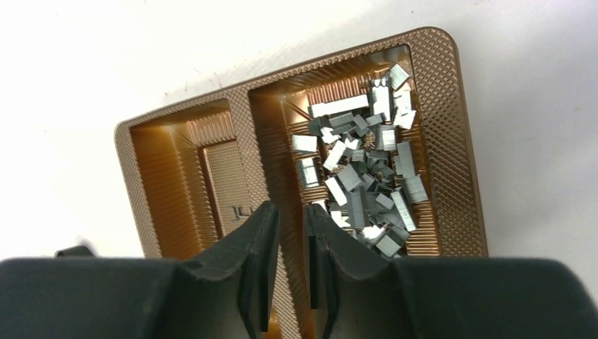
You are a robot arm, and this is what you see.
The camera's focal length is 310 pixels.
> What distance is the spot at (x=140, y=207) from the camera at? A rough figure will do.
Approx. 25 centimetres.
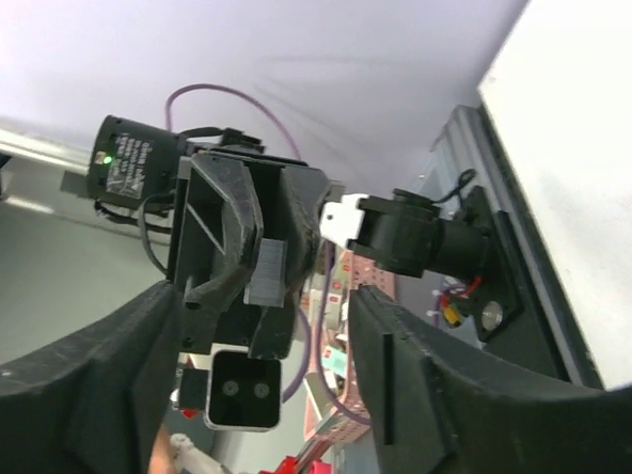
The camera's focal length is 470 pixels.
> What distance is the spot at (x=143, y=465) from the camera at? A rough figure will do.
Approx. 11 centimetres.
